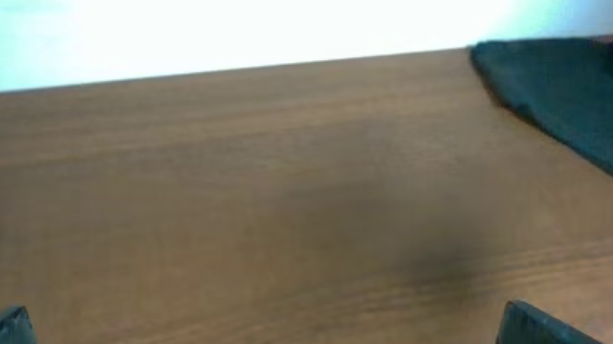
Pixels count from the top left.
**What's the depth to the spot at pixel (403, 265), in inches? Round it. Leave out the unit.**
19

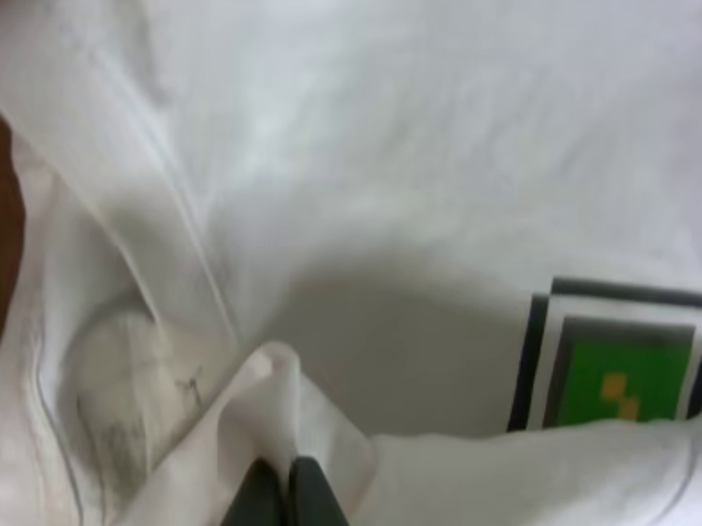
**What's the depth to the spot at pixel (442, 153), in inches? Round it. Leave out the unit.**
7

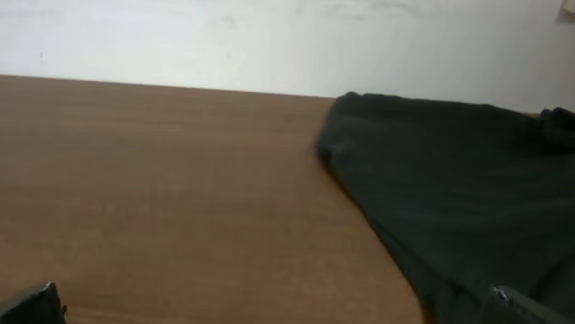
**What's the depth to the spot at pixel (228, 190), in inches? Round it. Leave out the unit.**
17

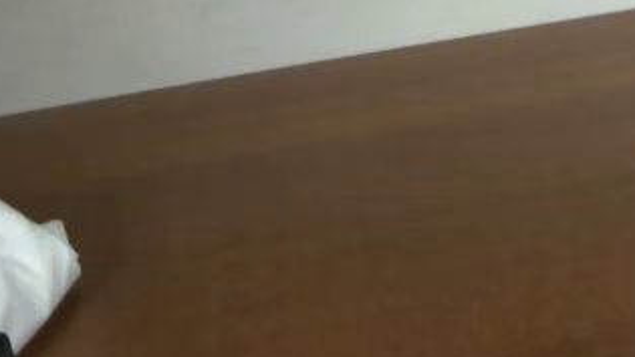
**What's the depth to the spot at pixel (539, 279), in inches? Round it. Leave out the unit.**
13

